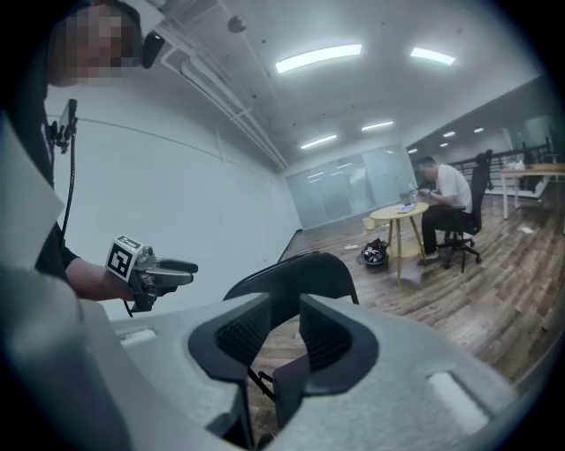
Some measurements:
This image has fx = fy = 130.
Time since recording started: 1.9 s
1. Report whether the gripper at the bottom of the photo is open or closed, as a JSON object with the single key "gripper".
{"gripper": "open"}
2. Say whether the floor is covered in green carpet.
No, the floor has brown wood-look planks.
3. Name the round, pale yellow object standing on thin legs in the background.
It is a small round table.
4. Guess how far the spot at pixel (x=320, y=266) is from the lens. Tell me briefly.
Somewhere near 0.37 meters.
5. Between the spot at pixel (x=319, y=289) and the backrest @ (x=301, y=269), how far is it? Tell me briefly.
The distance is about 0.09 meters.
6. So how far is the spot at pixel (x=358, y=140) from the spot at pixel (x=313, y=204)? Tell me briefly.
approx 3.06 meters
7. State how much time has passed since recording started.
1.9 s have passed since recording started.
